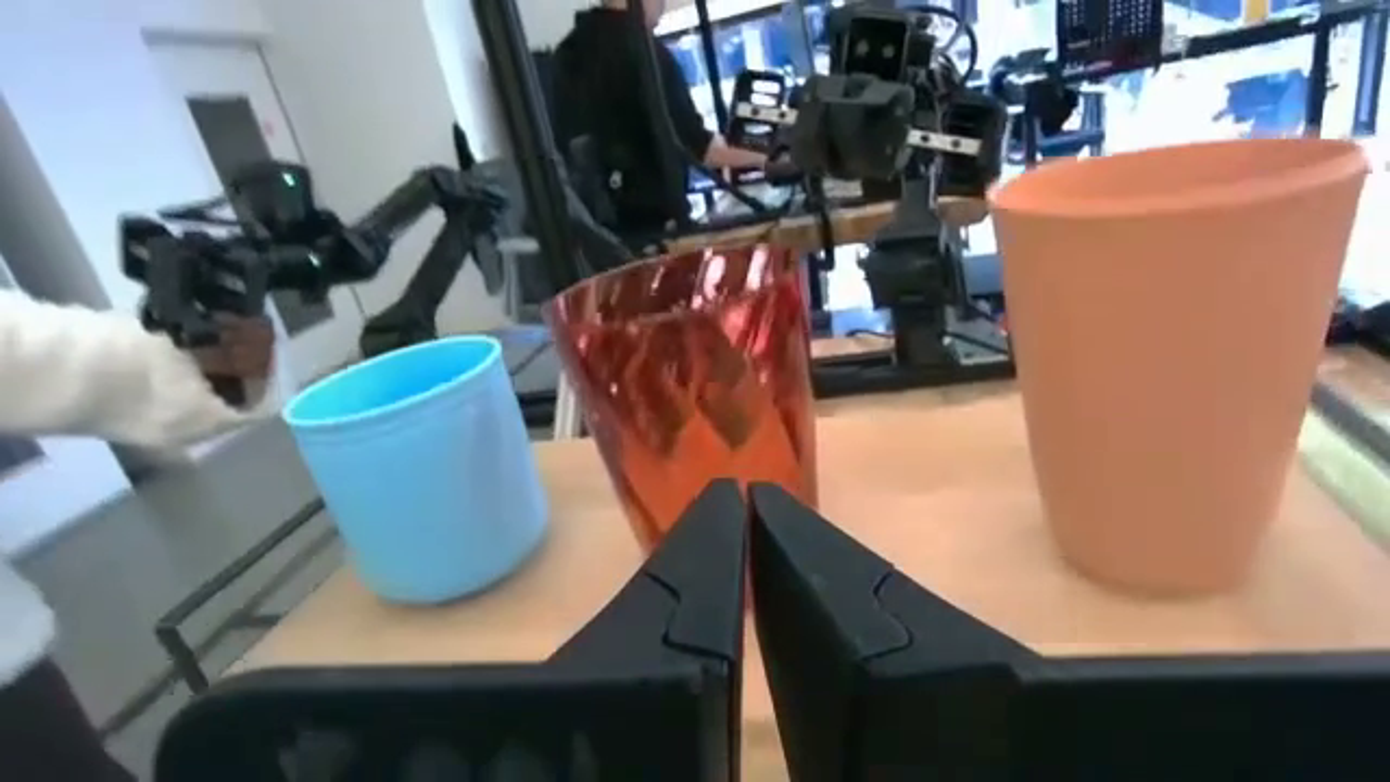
Q: For a vector drawn from the translucent red cup @ (683, 329) to the blue mug in image coordinates, does its horizontal component point right or left?
A: left
Q: Suppose something hits the translucent red cup @ (683, 329) on the side next to the orange-terracotta cup @ (1176, 246). Does the translucent red cup @ (683, 329) move right or left in the image?
A: left
Q: Turn this picture through a half turn: is the blue mug then on the left or right of it?
A: right
Q: Imagine walking toward the camera from a point far beyond both objects along its line of sight. Which would you reach first, the blue mug or the orange-terracotta cup @ (1176, 246)?
A: the blue mug
Q: If pixels are streamed from the bottom row upward, does the orange-terracotta cup @ (1176, 246) arrive before the blue mug?
A: no
